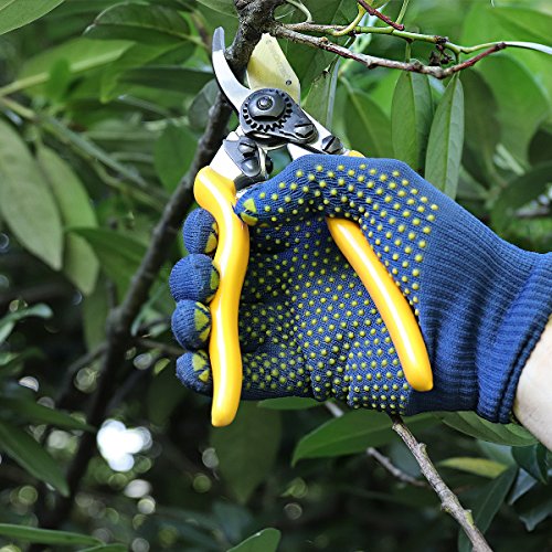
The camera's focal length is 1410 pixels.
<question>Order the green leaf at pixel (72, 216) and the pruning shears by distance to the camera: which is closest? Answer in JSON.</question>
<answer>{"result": "pruning shears"}</answer>
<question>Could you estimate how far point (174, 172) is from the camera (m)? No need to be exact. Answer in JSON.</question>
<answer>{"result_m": 0.90}</answer>
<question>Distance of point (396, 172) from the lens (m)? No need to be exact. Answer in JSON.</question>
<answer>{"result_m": 0.62}</answer>
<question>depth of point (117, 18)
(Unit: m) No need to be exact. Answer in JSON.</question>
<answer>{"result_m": 0.79}</answer>
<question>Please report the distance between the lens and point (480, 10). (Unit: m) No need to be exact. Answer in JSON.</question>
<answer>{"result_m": 0.89}</answer>
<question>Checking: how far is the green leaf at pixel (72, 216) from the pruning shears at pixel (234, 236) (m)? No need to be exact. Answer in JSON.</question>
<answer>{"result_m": 0.39}</answer>
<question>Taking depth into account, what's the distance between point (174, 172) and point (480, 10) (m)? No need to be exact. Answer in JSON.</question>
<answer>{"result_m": 0.22}</answer>
